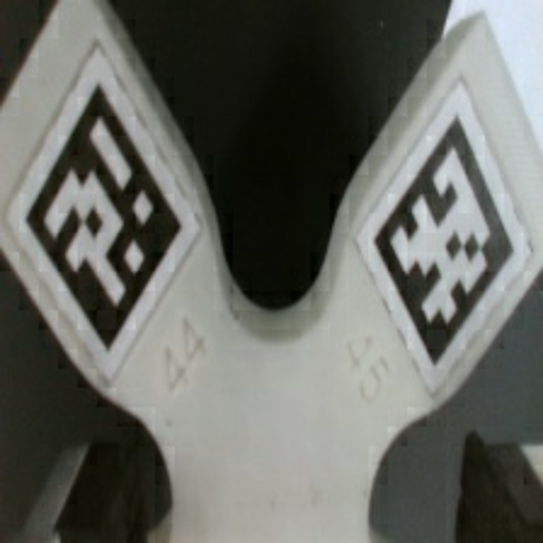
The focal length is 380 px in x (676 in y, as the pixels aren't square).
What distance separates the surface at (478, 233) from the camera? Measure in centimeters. 7.1 cm
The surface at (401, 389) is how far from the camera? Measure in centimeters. 7.4 cm
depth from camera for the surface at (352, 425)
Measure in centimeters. 7.5 cm
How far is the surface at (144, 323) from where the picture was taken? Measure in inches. 2.9 in
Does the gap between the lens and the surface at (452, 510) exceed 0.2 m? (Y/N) N
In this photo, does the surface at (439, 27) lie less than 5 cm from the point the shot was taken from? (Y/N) N
